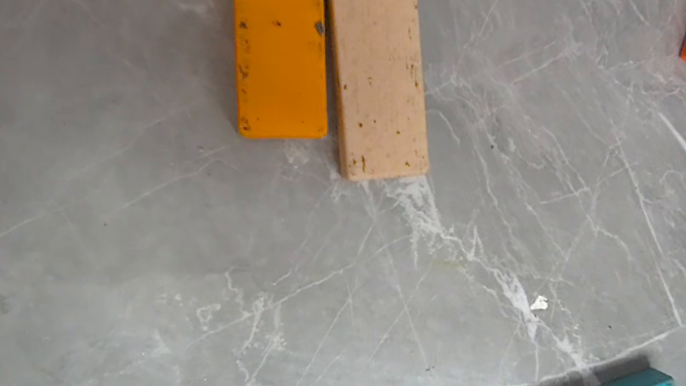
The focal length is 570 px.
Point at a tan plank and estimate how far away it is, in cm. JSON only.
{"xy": [382, 147], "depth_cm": 19.4}
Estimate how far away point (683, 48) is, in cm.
24.0
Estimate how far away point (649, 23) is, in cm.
23.6
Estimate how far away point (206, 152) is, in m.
0.191
